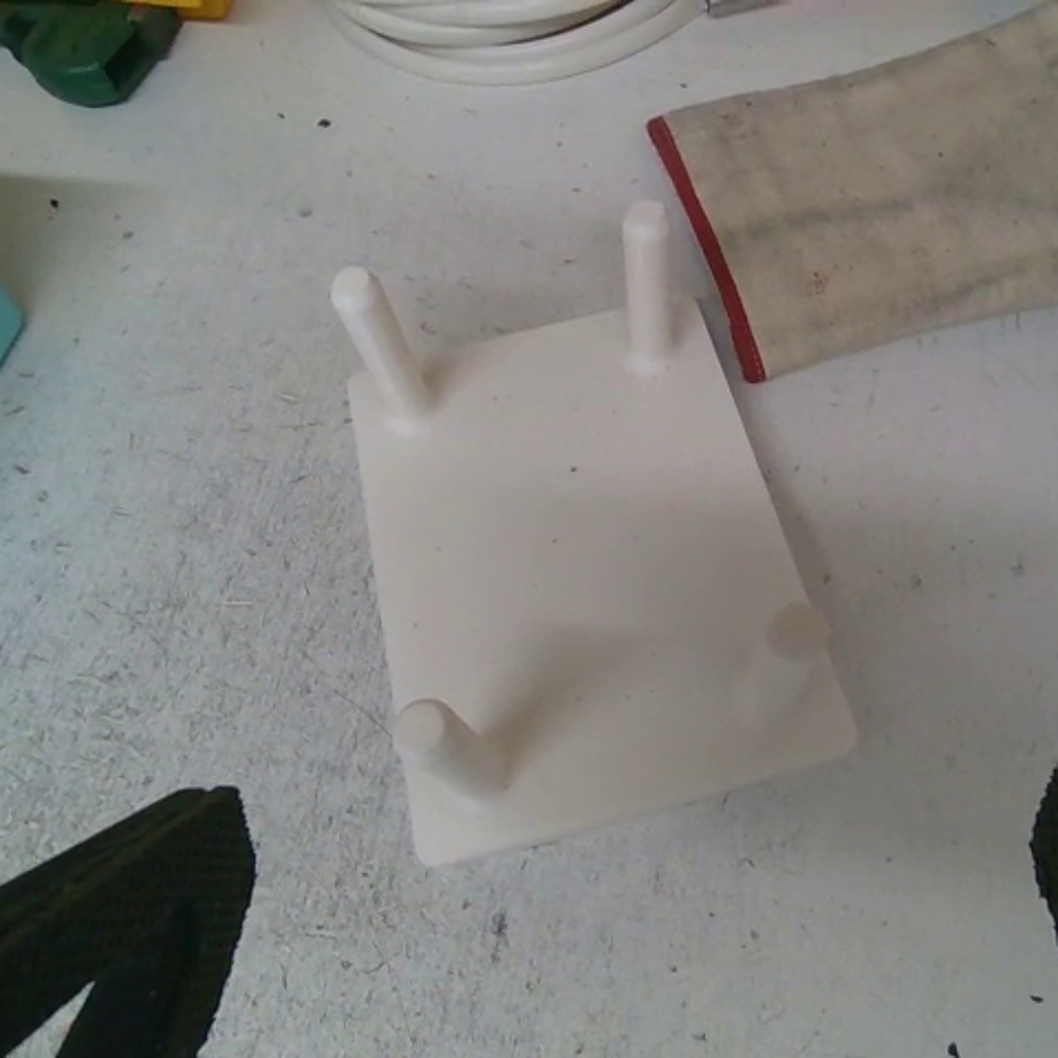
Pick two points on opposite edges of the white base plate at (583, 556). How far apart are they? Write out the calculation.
Real size ≈ 11.8 cm
Edges: (385, 625), (777, 522)
Size in pixels = √((777 − 385)² + (625 − 522)²) = 405 px
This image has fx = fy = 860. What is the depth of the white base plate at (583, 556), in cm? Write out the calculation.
Depth = focal length × real size / size in pixels = 860 × 11.8 / 405 = 25.1 cm
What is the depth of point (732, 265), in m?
0.294
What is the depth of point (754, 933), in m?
0.220
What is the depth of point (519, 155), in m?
0.343
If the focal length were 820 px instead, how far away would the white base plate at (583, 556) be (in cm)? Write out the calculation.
Depth = focal length × real size / size in pixels = 820 × 11.8 / 405 = 23.9 cm
